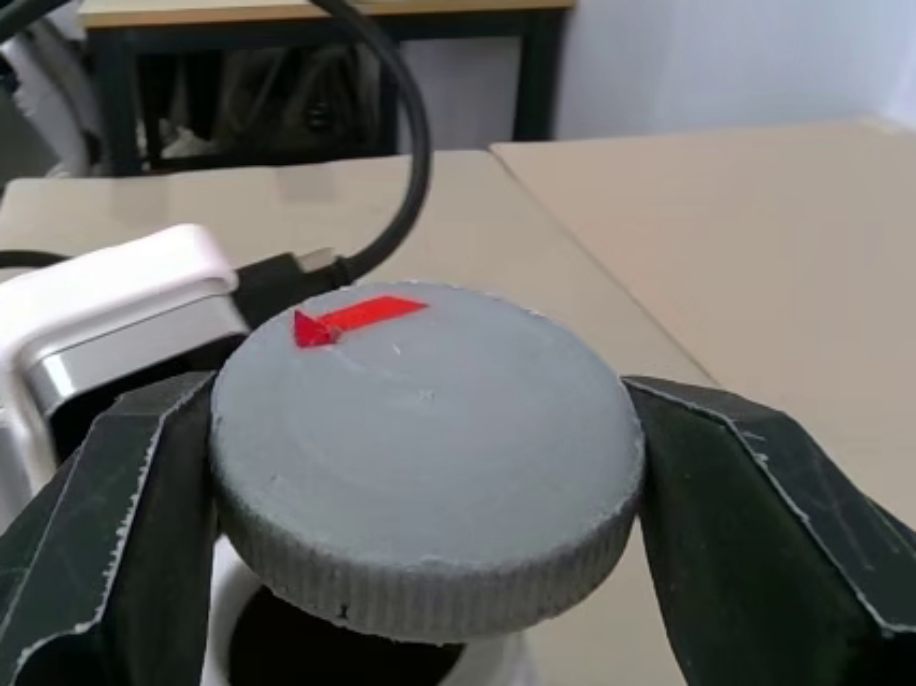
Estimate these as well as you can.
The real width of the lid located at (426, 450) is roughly 4.4cm.
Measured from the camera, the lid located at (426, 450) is 8.8cm away.
